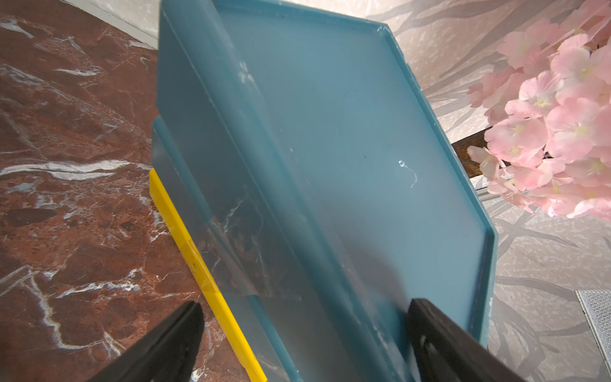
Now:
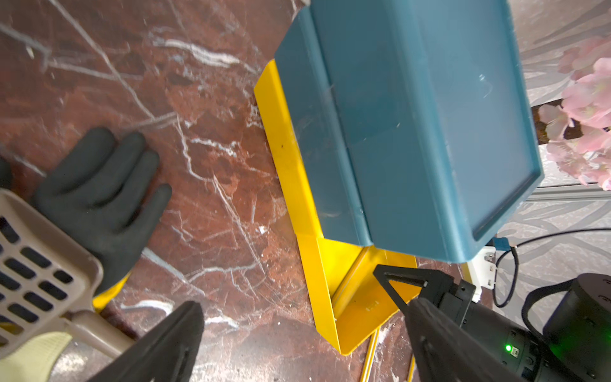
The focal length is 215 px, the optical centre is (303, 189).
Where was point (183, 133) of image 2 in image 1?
[42, 291]
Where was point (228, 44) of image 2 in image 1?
[109, 146]
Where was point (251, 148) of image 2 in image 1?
[162, 267]
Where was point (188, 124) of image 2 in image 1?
[50, 274]
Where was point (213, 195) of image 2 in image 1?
[105, 363]
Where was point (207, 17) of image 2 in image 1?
[72, 123]
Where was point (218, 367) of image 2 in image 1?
out of view
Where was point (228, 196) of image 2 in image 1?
hidden
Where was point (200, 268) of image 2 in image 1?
out of view
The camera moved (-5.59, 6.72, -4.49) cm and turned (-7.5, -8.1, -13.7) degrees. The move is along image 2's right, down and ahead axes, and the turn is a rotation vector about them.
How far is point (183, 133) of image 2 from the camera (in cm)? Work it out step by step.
Match in image 1: (42, 291)
Lens distortion: small, but non-square pixels can throw off triangulation
Depth by eye ≈ 26.0 cm
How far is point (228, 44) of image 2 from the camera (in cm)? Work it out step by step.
Match in image 1: (109, 146)
Lens distortion: small, but non-square pixels can throw off triangulation
Depth by eye ≈ 29.7 cm
